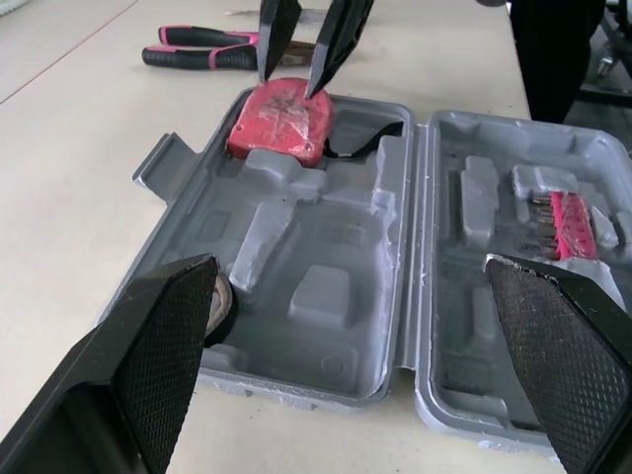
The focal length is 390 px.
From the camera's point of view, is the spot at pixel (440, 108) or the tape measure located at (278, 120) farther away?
The spot at pixel (440, 108), by depth.
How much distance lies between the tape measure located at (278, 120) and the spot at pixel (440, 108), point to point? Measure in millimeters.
~127 mm
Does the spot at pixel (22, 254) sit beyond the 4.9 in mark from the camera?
yes
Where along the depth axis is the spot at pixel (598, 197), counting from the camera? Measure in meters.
About 0.220 m from the camera.
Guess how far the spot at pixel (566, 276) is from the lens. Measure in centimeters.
It's about 7.5 cm away.
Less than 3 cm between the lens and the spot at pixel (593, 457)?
no
